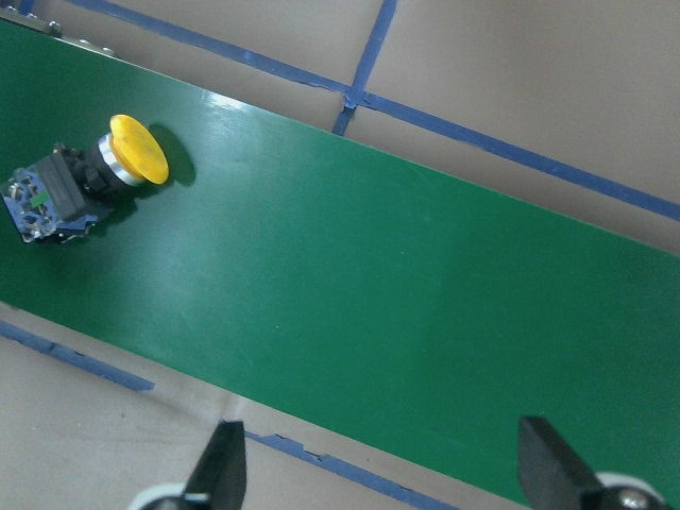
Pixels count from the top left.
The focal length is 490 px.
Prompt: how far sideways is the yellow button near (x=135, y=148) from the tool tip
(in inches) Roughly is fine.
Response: Left: 5 inches.

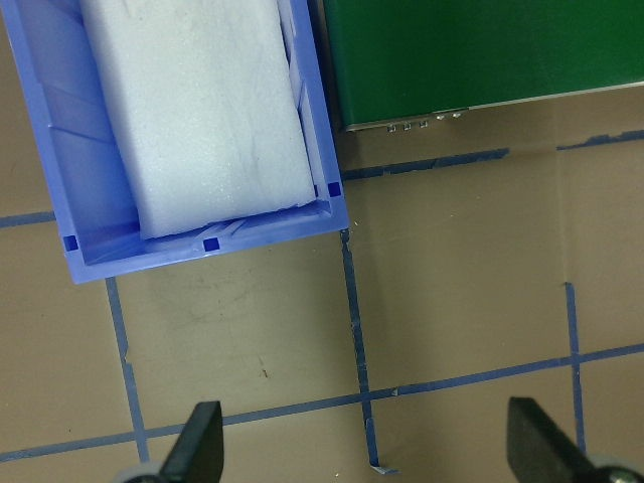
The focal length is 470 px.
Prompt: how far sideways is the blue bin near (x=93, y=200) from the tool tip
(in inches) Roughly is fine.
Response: Left: 8 inches.

